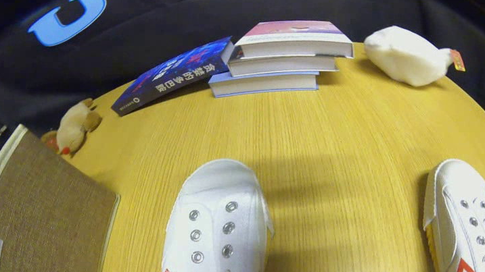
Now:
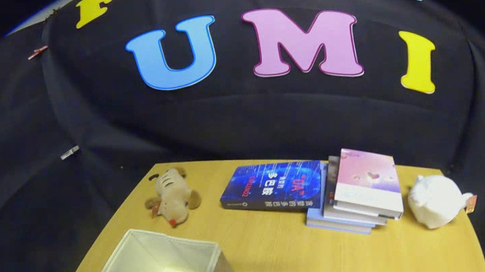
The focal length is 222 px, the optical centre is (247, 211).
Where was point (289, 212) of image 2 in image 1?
[193, 92]
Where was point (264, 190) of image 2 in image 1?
[155, 77]
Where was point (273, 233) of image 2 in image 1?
[170, 121]
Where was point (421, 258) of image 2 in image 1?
[417, 118]
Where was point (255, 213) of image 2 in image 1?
[152, 107]
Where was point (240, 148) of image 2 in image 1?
[148, 60]
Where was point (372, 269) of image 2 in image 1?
[332, 131]
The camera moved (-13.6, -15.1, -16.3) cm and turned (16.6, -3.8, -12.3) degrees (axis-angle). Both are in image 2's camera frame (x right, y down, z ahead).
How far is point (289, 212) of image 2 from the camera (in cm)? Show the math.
Match in image 1: (193, 92)
Lens distortion: too large to triangulate
Estimated depth ≈ 56.9 cm
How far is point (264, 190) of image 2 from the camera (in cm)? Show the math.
Match in image 1: (155, 77)
Lens distortion: too large to triangulate
Estimated depth ≈ 56.3 cm
